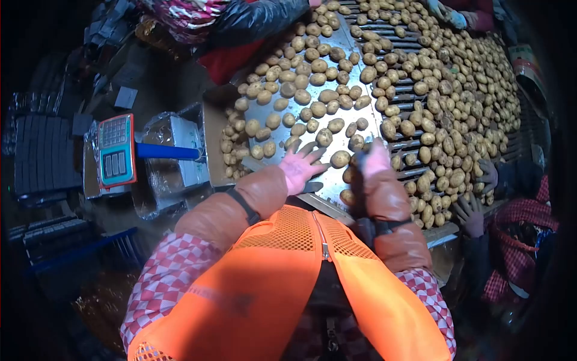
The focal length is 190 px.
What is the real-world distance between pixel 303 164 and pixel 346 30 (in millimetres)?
520

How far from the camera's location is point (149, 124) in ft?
2.680

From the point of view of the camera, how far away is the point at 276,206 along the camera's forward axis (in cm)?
40.4

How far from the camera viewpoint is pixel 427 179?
425 mm

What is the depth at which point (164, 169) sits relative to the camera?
3.218ft

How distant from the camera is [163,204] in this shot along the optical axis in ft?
2.869

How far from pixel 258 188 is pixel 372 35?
2.008 ft

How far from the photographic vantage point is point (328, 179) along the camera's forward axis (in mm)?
545

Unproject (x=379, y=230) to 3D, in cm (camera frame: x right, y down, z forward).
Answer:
(21.4, 12.5, 35.7)

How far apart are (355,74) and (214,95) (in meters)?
0.587

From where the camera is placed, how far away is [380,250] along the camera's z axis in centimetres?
33.0

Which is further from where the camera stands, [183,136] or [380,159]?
[183,136]

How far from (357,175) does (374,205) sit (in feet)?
0.533

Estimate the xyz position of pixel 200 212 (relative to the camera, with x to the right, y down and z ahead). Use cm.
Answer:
(-14.8, 6.9, 31.0)

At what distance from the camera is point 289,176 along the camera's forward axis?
449mm

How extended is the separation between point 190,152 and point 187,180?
16.2 centimetres

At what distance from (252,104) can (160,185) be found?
27.97 inches

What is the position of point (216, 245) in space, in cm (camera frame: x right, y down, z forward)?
(-11.7, 12.6, 29.6)

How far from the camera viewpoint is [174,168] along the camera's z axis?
3.403ft
